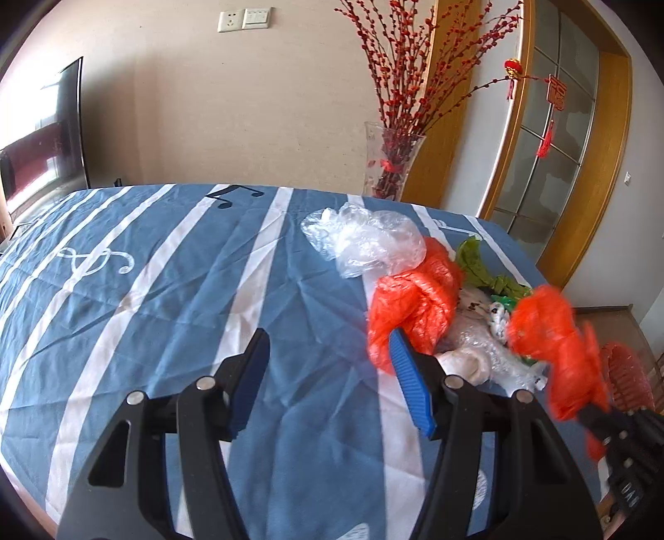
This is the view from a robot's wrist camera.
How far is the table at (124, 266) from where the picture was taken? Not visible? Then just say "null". The camera depth at the table at (124, 266) is 9.5 inches.
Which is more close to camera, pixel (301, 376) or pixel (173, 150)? Out of pixel (301, 376) and pixel (173, 150), closest to the camera is pixel (301, 376).
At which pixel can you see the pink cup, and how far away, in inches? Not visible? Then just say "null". null
